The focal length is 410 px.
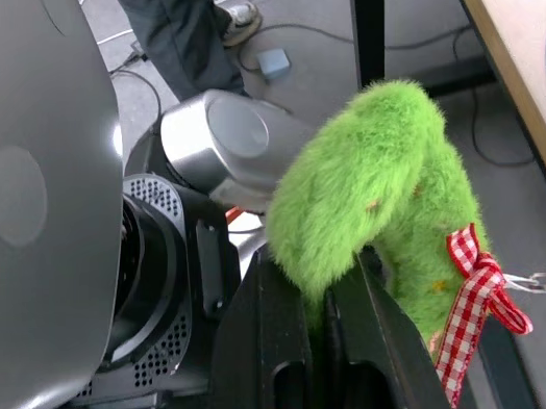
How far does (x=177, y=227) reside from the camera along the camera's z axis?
0.700 ft

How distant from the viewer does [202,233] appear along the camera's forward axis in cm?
22.5

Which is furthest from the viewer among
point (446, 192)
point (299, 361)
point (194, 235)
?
point (194, 235)

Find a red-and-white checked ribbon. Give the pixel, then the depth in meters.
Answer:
[475, 300], 0.093 meters

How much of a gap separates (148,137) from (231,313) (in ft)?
0.913

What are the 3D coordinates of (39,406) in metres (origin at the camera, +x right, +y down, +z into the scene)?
(-0.060, 0.052, 0.102)

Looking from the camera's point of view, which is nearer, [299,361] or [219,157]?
[299,361]

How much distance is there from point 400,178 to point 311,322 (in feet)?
0.099

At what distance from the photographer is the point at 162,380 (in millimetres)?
178

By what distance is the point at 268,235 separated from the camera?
0.256 feet

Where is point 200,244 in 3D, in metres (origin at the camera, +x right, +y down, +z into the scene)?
(-0.039, 0.021, 0.220)

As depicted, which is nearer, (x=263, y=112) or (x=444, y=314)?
(x=444, y=314)

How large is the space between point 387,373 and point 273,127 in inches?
12.35

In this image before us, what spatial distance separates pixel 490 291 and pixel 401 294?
1.9cm

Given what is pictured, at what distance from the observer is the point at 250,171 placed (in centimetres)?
32.6

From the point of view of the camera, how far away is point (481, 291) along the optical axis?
92mm

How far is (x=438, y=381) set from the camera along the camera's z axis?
61 mm

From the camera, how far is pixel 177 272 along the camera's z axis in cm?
19.7
